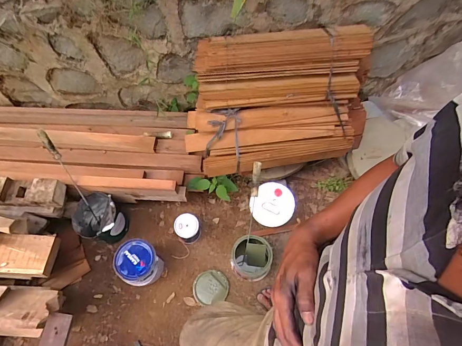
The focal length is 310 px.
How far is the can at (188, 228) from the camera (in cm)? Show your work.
Edge pixels: (186, 212), (186, 243)
Actual size ≈ 13.9 cm
Size in pixels = 243 - 212 = 31 px
Distance = focal length × actual size / size in pixels = 310 × 13.9 / 31 = 139.0 cm
